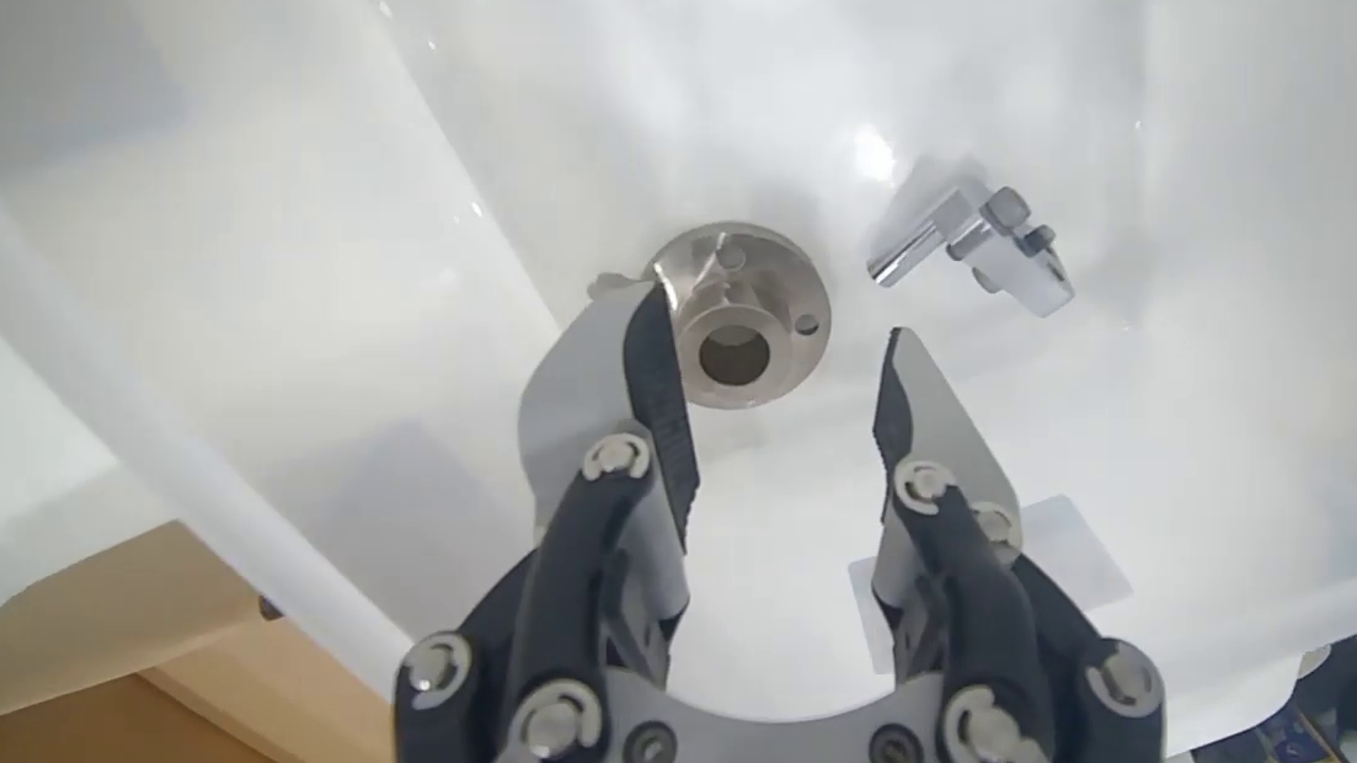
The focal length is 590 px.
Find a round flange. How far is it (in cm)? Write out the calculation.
Location: (751, 305)
Edge pixels: (716, 223), (774, 398)
Apparent size = √((774 − 716)² + (398 − 223)²) = 184 px
True size ≈ 4.9 cm
Depth = focal length × true size ÷ apparent size = 590 × 4.9 ÷ 184 = 15.7 cm
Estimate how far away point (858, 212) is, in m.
0.159
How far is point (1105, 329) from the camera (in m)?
0.184
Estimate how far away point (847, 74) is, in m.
0.141
